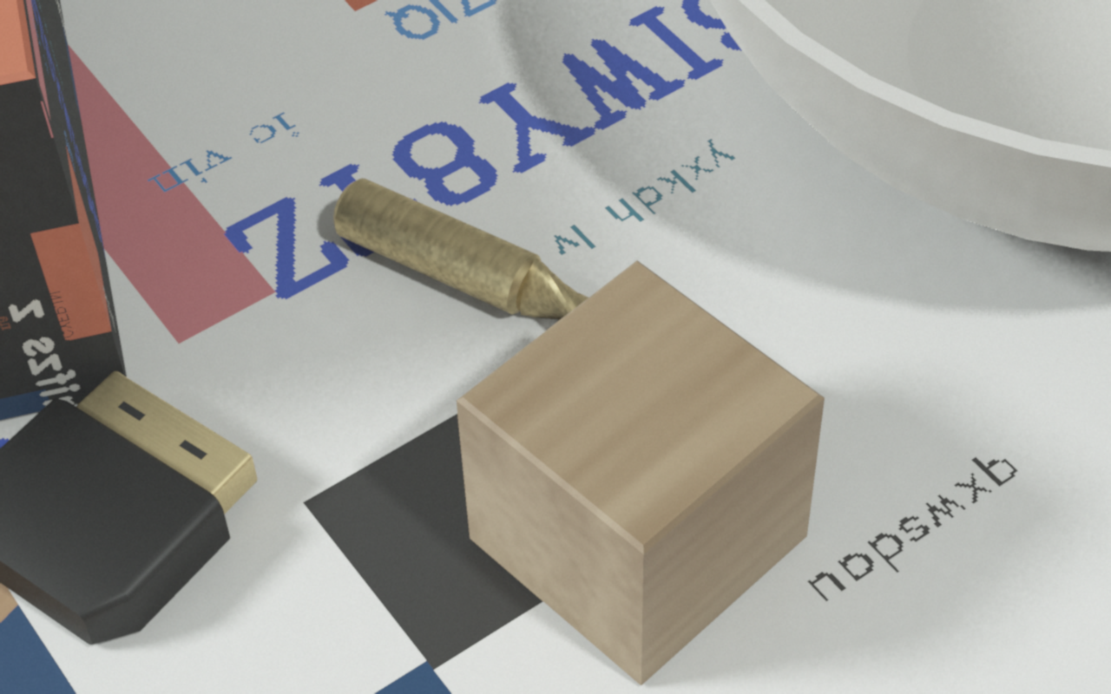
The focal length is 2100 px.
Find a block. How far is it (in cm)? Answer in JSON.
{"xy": [639, 468], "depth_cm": 27.5}
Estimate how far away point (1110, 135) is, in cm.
35.3
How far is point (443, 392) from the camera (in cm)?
32.7
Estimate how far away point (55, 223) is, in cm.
29.6
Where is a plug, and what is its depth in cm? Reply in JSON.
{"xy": [114, 507], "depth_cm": 30.2}
